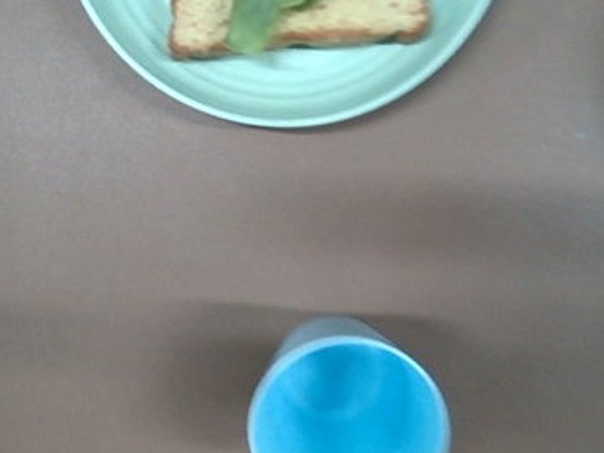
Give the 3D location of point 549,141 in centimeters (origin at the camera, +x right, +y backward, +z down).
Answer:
(11.8, -33.1, -4.1)

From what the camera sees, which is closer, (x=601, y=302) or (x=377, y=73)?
(x=377, y=73)

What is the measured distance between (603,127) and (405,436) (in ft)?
0.573

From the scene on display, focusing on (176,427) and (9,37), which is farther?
(176,427)

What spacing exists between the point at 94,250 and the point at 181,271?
44 millimetres

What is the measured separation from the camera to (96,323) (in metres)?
0.334

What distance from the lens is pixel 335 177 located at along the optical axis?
0.330m

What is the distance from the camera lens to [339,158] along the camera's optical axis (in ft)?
1.080

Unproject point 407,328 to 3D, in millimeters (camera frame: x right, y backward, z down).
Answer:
(52, -339, 52)

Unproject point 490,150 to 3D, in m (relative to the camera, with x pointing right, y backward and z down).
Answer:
(0.090, -0.331, -0.036)

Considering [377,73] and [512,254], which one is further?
[512,254]

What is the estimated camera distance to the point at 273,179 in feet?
1.080

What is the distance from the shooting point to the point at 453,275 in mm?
336

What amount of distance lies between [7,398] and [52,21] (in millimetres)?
191

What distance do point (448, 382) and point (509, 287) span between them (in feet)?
0.186

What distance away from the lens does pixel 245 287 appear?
334 millimetres

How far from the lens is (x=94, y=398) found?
338 millimetres

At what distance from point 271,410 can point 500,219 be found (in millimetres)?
144

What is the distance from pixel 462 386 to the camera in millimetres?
342

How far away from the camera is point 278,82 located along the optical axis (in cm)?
31.8

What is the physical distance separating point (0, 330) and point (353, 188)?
0.192m
